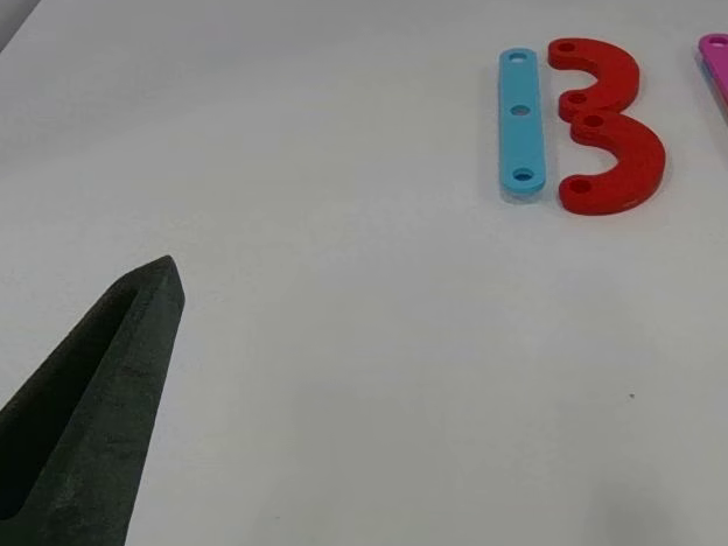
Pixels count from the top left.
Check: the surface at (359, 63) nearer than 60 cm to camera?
yes
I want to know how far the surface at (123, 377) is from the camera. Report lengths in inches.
~3.9 in
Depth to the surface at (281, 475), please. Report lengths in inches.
~9.9 in
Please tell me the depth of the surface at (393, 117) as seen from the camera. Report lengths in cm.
~39.1 cm
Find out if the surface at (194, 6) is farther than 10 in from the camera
yes
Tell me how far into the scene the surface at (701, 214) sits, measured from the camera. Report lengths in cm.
~30.4 cm
